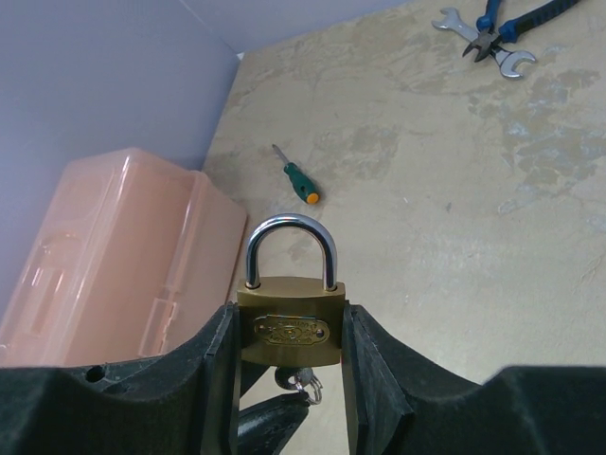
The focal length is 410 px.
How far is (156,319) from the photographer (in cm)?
49.0

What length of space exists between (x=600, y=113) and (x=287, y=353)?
1.399 ft

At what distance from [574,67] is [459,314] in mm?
287

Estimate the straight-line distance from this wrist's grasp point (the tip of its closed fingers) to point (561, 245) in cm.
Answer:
33.6

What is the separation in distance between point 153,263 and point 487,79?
0.456 meters

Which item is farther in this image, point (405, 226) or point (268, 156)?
point (268, 156)

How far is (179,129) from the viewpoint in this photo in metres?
0.766

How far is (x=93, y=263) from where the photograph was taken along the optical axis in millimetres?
451

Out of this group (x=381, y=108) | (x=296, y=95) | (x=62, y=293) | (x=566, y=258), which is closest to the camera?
(x=566, y=258)

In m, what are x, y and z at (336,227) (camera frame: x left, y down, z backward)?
(-0.044, 0.001, -0.539)

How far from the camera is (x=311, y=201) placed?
55.9 centimetres

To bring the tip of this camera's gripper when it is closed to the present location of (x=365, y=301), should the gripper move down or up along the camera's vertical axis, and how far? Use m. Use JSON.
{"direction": "down", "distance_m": 0.058}

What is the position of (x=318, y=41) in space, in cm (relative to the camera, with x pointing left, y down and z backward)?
(-2.7, -32.0, -70.9)

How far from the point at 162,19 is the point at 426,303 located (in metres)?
0.663

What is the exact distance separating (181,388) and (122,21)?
763mm

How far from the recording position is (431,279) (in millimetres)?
440

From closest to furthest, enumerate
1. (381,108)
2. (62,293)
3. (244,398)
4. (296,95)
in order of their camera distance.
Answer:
(62,293)
(244,398)
(381,108)
(296,95)

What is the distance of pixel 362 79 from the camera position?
612mm

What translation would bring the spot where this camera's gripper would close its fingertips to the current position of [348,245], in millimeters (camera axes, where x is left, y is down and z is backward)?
(-60, -6, -370)

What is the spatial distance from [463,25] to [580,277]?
0.354 m

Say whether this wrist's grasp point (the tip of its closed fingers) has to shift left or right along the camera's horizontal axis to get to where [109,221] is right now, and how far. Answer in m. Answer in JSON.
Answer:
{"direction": "left", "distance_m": 0.218}

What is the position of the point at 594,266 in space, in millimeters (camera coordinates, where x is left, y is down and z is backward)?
(-255, 35, -358)

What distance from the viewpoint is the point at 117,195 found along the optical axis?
0.474 m

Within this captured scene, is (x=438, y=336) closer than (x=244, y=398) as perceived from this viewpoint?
Yes

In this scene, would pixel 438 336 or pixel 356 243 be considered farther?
pixel 356 243

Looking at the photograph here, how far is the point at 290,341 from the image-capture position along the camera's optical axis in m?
0.136

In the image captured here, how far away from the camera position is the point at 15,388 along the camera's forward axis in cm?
3.3
